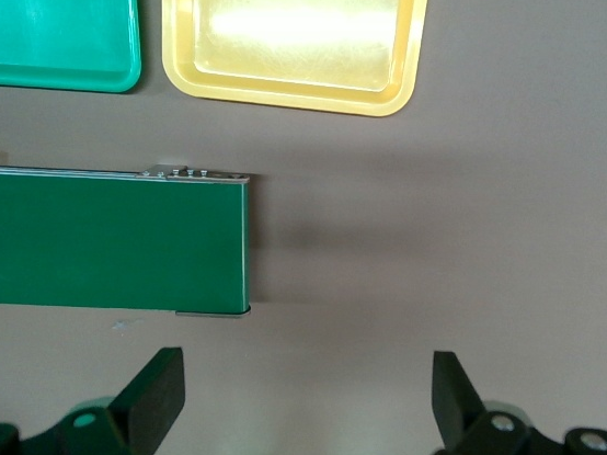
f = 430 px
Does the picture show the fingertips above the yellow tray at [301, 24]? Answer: No.
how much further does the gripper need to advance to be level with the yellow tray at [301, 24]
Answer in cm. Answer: Around 32.0 cm forward.
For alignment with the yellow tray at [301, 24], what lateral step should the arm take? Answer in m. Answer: Estimate: 0.028 m left.
